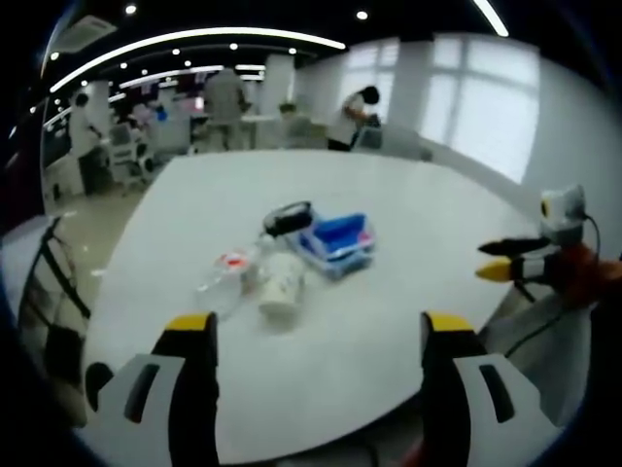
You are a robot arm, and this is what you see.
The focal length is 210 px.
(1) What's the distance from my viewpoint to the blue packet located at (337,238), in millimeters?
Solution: The camera is 418 millimeters from the blue packet located at (337,238).
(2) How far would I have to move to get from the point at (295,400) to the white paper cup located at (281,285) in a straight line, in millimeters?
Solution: ~150 millimeters
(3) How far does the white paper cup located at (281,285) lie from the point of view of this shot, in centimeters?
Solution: 25.8 centimeters from the camera.
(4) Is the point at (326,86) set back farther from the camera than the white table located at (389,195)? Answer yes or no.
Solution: yes
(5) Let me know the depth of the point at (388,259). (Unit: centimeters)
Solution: It's roughly 42.4 centimeters from the lens.
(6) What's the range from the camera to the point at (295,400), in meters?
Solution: The camera is 0.177 meters from the point at (295,400).
